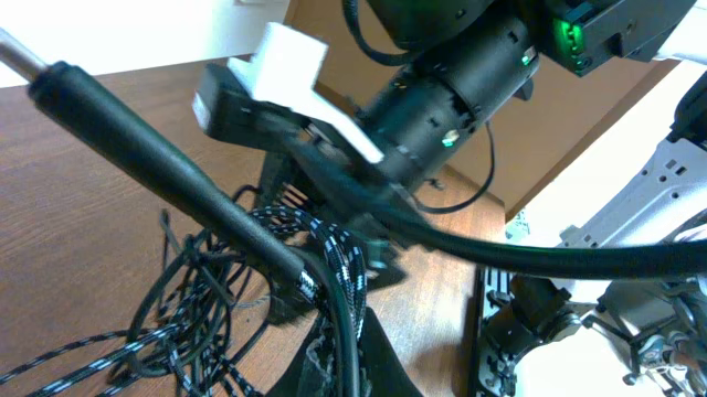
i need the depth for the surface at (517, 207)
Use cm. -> It's roughly 97.6 centimeters from the lens.
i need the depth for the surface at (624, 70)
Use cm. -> It's roughly 76.1 centimeters from the lens.
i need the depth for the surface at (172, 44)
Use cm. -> It's roughly 70.6 centimeters from the lens.
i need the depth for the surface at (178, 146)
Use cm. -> It's roughly 55.6 centimeters from the lens.
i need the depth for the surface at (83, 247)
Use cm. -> It's roughly 37.1 centimeters from the lens.
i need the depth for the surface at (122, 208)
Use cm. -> It's roughly 42.7 centimeters from the lens.
